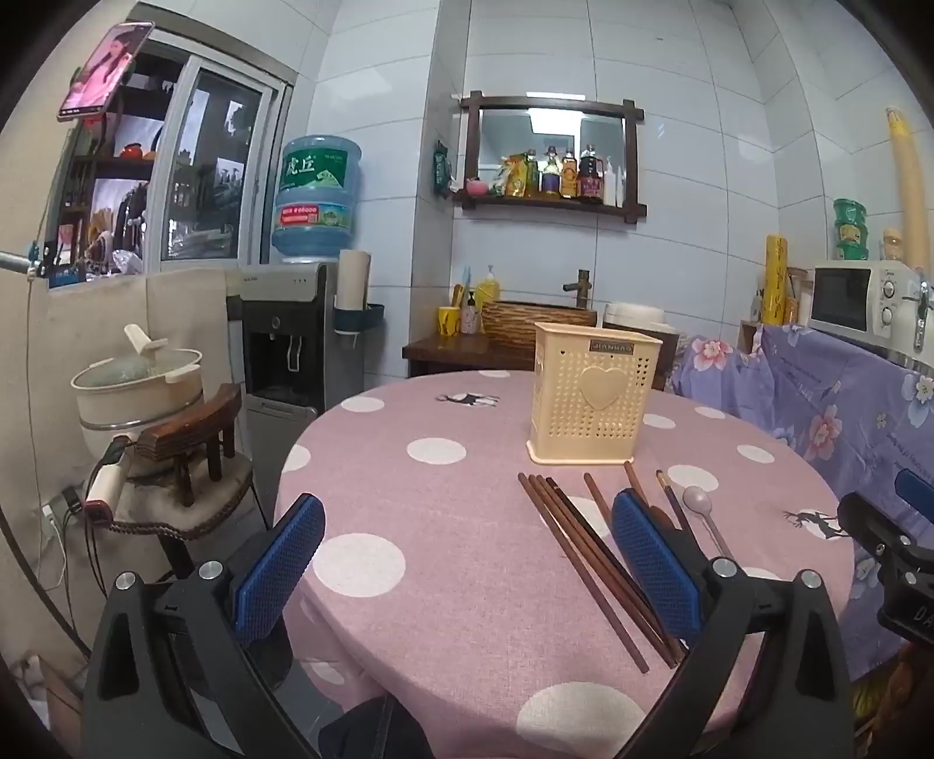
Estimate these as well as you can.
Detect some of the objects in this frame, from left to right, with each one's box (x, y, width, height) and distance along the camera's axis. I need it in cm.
wooden chair: [107, 384, 146, 195]; 46.2 cm
black water dispenser: [239, 261, 124, 254]; 96.7 cm
blue water jug: [271, 135, 90, 125]; 85.6 cm
yellow cup: [437, 307, 23, 30]; 131.9 cm
wood framed mirror: [455, 90, 192, 134]; 123.5 cm
brown woven basin: [482, 301, 116, 49]; 105.5 cm
beige plastic utensil holder: [527, 322, 135, 143]; 37.7 cm
brown wooden chopstick: [529, 476, 148, 192]; 19.7 cm
metal spoon: [682, 486, 52, 73]; 30.6 cm

